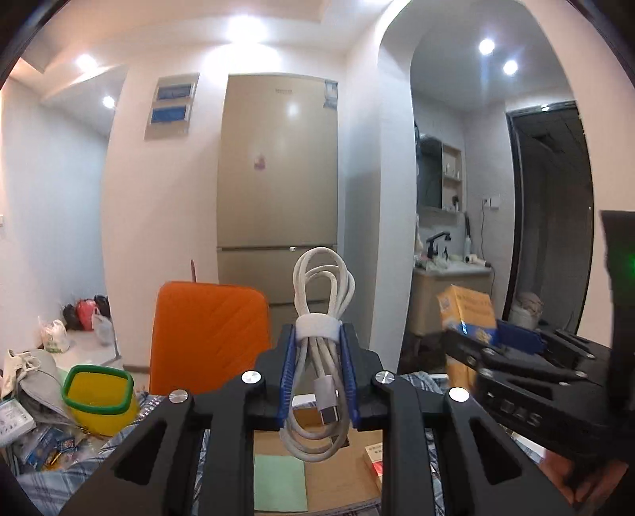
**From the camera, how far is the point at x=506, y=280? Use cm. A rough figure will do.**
152 cm

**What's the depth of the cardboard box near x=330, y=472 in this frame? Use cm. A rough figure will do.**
25 cm

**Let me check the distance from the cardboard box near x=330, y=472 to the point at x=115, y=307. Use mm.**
1747 mm

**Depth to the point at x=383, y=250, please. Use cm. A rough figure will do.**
123 cm

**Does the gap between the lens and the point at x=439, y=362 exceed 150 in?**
no

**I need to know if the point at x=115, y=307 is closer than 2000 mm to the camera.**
yes

